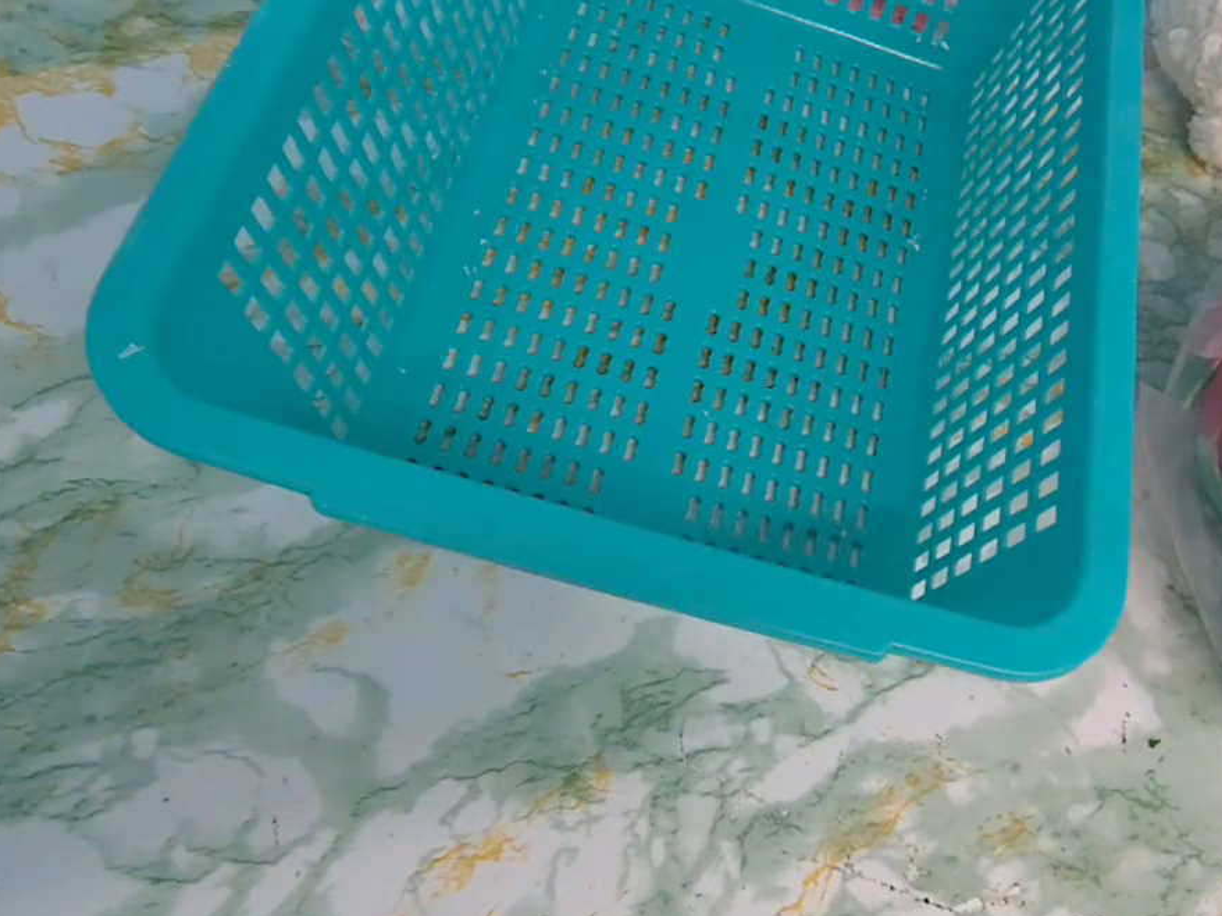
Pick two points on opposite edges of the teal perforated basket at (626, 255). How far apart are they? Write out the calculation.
Actual span ≈ 28.1 cm
Edge pixels: (149, 199), (1136, 232)
Span in the image = √((1136 - 149)² + (232 - 199)²) = 988 px
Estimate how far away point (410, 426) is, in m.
0.33
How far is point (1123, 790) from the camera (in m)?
0.34
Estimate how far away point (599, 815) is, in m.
0.30
